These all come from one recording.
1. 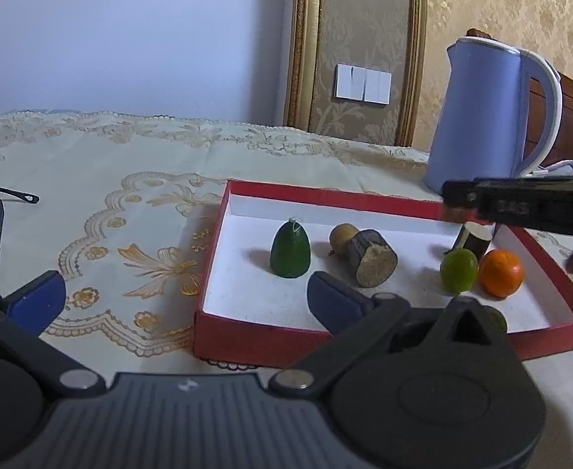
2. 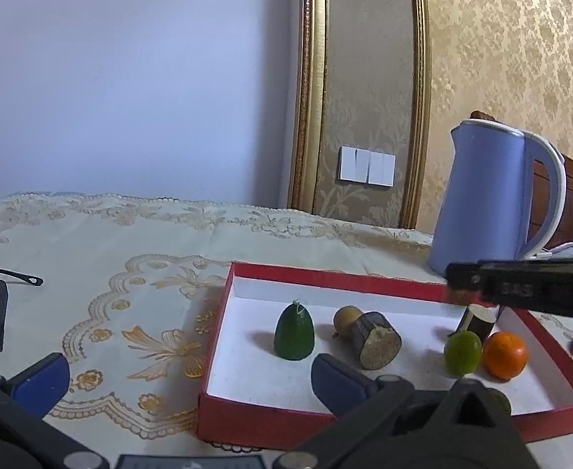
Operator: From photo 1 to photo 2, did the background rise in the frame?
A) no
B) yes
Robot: A)
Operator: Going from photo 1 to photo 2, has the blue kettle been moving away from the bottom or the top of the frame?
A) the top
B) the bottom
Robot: A)
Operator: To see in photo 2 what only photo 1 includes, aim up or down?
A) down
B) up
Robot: A)
